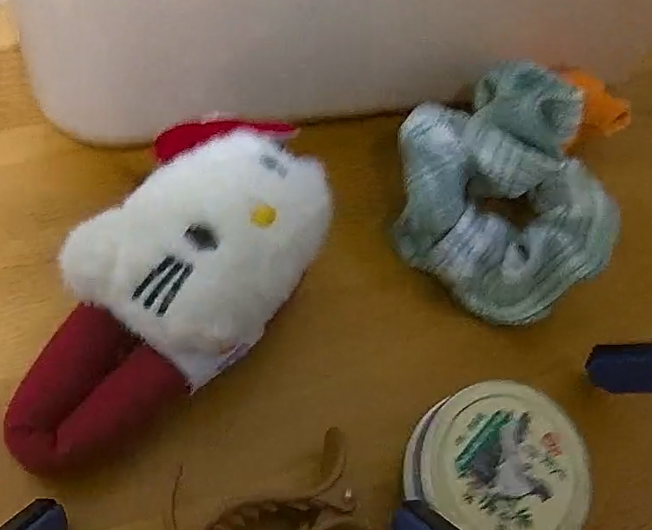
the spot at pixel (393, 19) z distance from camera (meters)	0.18
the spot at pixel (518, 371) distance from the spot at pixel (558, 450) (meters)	0.03
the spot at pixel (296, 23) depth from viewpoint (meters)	0.17
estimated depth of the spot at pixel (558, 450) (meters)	0.17
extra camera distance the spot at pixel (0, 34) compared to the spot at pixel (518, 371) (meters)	0.03
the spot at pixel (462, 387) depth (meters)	0.17
